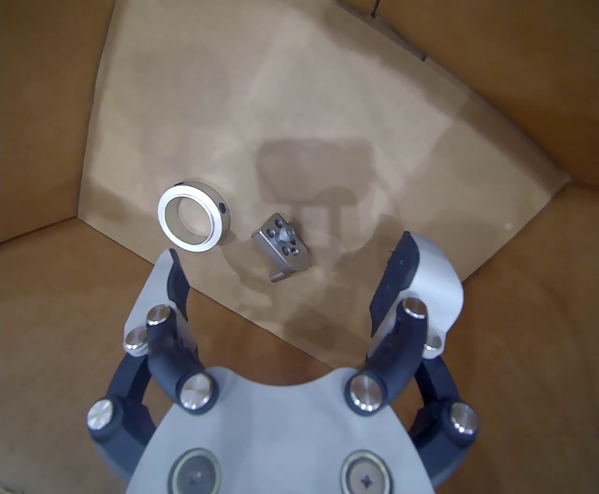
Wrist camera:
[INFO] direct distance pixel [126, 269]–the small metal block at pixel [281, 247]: 13.3 cm.
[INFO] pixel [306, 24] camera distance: 10.7 cm.
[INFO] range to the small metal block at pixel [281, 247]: 14.4 cm.
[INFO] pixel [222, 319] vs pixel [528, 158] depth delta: 7.5 cm.
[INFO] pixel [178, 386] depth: 5.9 cm.
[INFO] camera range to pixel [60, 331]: 12.2 cm.
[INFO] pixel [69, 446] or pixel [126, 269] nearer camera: Pixel [69, 446].
